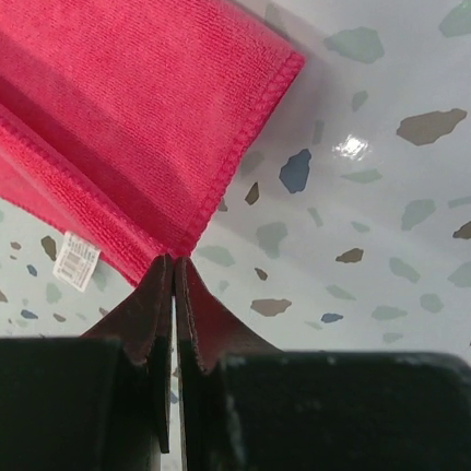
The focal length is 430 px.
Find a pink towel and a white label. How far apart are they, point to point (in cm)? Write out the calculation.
Pink towel: pixel (85, 82), depth ≈ 19.0 cm
White label: pixel (78, 257), depth ≈ 26.2 cm
Difference across the image ≈ 8.7 cm
Depth difference = 26.2 - 19.0 = 7.2 cm
Distance = sqrt(difference across the image^2 + depth difference^2) = sqrt(8.7^2 + 7.2^2) = 11.3 cm
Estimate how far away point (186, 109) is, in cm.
17.6
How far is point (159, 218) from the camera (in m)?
0.180
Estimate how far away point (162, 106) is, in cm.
18.0
